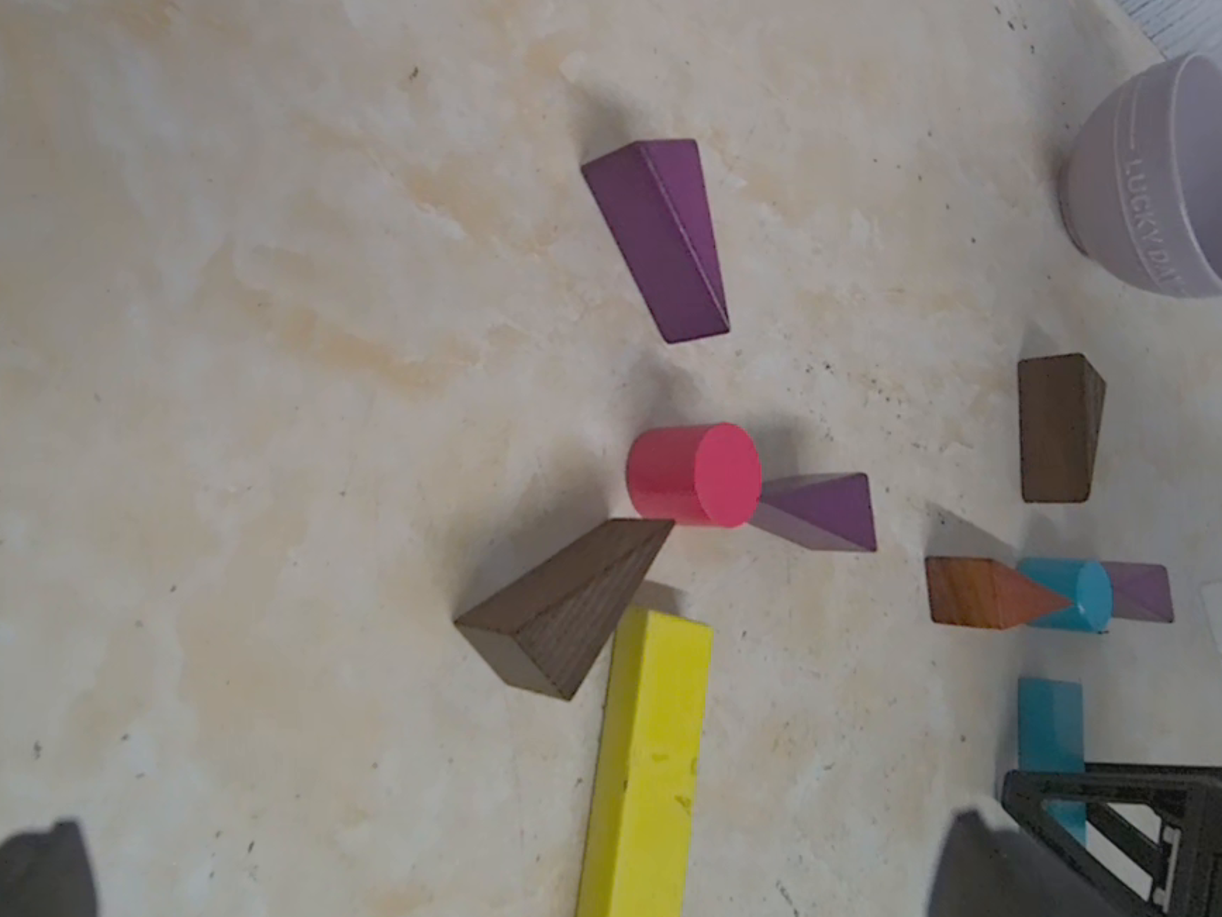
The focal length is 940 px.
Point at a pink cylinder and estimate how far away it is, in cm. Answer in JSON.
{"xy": [694, 475], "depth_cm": 28.1}
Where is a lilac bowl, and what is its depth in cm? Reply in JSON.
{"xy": [1163, 176], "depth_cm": 43.9}
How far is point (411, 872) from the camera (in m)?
0.245
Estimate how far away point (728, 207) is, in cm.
34.9
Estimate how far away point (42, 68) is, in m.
0.218
